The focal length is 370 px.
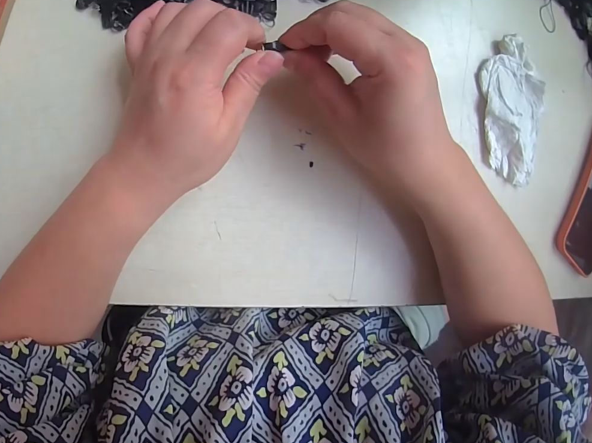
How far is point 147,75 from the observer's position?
0.576ft

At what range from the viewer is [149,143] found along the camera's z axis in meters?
0.184

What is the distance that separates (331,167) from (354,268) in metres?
0.081

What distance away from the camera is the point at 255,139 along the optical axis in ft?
0.854

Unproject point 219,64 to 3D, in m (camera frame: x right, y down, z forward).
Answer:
(-0.034, -0.079, 0.170)

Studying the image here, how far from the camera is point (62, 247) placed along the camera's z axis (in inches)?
7.63

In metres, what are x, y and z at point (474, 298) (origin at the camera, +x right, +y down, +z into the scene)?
(0.129, 0.049, 0.237)

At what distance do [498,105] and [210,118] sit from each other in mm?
234

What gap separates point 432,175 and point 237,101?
0.370 ft

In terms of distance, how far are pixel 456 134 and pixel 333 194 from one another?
0.387ft

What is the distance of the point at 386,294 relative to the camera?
299 mm

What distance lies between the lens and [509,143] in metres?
0.273

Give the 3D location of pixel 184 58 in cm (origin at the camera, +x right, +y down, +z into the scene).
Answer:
(-5.1, -8.3, 16.6)

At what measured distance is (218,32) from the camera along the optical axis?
162 millimetres

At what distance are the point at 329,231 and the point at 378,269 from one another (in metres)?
0.053

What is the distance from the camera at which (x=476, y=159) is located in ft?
0.938

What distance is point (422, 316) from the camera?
19.16 inches
